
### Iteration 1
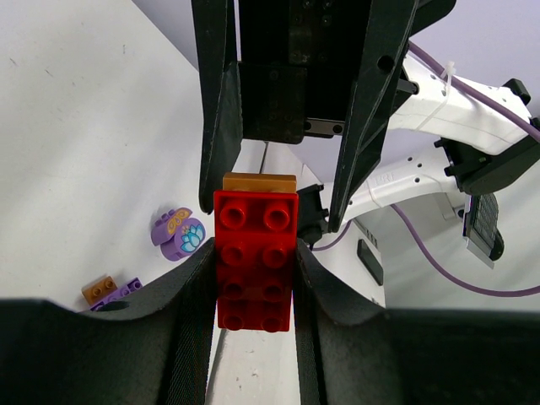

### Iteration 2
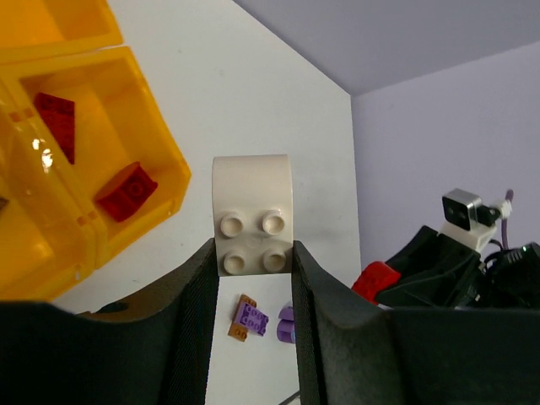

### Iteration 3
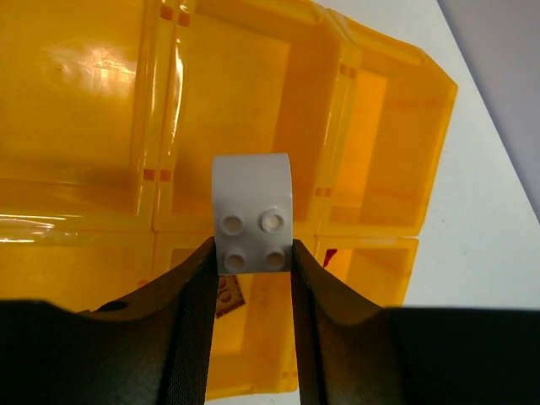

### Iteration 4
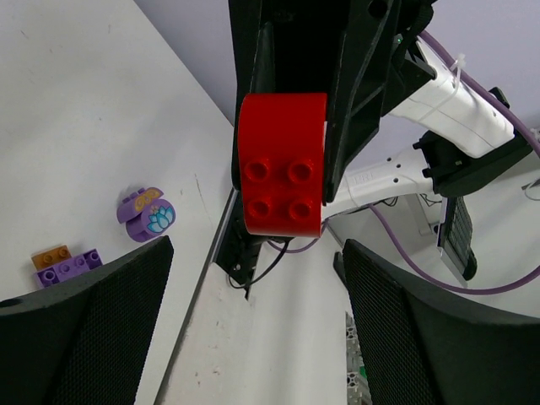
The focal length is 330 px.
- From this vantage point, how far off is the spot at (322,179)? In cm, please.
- It's roughly 12.1 centimetres from the lens.
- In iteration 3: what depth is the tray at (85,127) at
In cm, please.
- Maybe 23.5 centimetres.
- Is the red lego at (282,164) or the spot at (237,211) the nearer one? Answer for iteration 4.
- Looks like the red lego at (282,164).
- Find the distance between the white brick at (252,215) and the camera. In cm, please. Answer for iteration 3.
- I'd estimate 13.2 centimetres.
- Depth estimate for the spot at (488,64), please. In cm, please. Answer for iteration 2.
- It's 76.5 centimetres away.
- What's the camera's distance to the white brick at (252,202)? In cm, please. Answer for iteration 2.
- Roughly 12.9 centimetres from the viewpoint.
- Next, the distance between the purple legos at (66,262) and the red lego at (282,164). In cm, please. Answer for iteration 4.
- Roughly 29.2 centimetres in a straight line.
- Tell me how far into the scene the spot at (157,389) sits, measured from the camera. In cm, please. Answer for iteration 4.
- 38.0 centimetres or so.
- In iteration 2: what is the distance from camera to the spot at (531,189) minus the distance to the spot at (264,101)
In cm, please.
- by 9.9 centimetres
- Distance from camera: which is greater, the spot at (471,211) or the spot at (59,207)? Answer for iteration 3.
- The spot at (471,211) is more distant.
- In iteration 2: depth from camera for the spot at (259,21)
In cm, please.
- That's 62.4 centimetres.
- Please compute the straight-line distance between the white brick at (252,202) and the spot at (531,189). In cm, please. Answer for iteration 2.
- Straight line: 82.0 centimetres.
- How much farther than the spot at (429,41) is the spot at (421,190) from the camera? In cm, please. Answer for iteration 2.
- The gap is 13.7 centimetres.
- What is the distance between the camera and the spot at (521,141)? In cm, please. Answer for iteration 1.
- 37.9 centimetres or so.
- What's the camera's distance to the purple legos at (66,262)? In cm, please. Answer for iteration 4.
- I'd say 31.9 centimetres.
